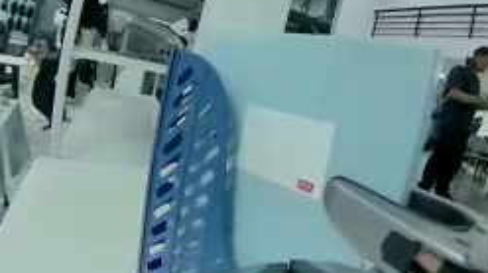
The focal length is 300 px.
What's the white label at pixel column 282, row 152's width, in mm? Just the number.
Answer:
55
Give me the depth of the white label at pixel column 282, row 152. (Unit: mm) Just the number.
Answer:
222
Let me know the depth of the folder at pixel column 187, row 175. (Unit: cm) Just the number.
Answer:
27
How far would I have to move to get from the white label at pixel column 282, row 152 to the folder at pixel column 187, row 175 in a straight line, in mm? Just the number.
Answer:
107
